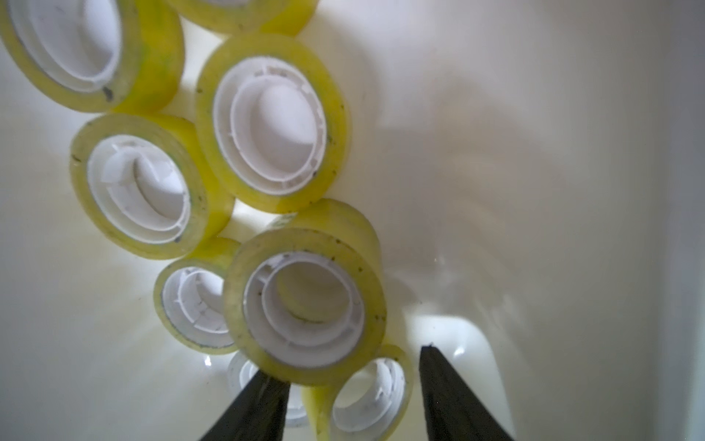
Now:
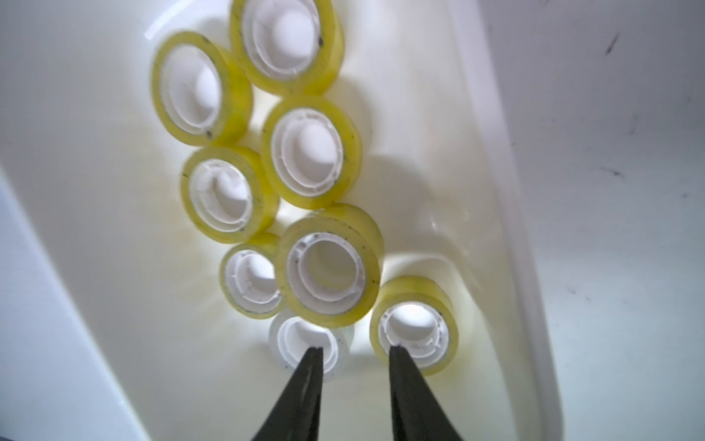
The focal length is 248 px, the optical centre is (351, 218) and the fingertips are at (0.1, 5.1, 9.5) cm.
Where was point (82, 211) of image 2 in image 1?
out of view
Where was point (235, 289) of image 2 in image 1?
[182, 318]
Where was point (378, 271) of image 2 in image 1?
[382, 301]
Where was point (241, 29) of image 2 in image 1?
out of view
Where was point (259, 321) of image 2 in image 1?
[217, 356]
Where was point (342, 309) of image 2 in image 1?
[331, 358]
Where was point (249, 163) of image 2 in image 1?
[180, 142]
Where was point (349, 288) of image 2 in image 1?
[340, 324]
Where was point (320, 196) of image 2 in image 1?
[291, 194]
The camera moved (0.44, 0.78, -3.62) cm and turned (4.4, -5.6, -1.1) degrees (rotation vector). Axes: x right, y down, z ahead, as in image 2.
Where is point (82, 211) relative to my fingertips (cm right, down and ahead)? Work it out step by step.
Match in image 1: out of view, so can't triangulate
Depth: about 11.1 cm
Right of the camera = (x - centre x) * depth / focal length = (82 - 351) * 11.1 / 248 = -12.0 cm
Down from the camera = (y - centre y) * depth / focal length = (211 - 218) * 11.1 / 248 = -0.3 cm
From the fingertips = (right, down, depth) - fingertips = (-12.0, -0.3, 11.1) - (0.1, 5.1, 9.5) = (-12.1, -5.4, 1.6) cm
Between the fingers? no
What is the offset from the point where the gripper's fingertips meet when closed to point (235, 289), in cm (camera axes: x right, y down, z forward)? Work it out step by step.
Match in image 1: (182, 318)
Lens distortion: small
Corrected for the turn = (182, 318) rotated by (-4.4, 5.6, 1.1) degrees = (209, 331)
Shift in y = 331 - 289 = 42 px
Pixels from centre = 331 - 218 = 113 px
Depth = (focal length * move down - pixels from centre * move ahead) / shift = (248 * 0.78 - 113 * (-3.62)) / 42 = (193.44 - (-409.06)) / 42 = 602.5 / 42 = 14.3 cm
Right of the camera: about -6.7 cm
Down from the camera: about 3.8 cm
From the fingertips = (right, down, depth) - fingertips = (-6.7, 3.8, 14.3) - (0.1, 5.1, 9.5) = (-6.8, -1.3, 4.8) cm
Between the fingers? no
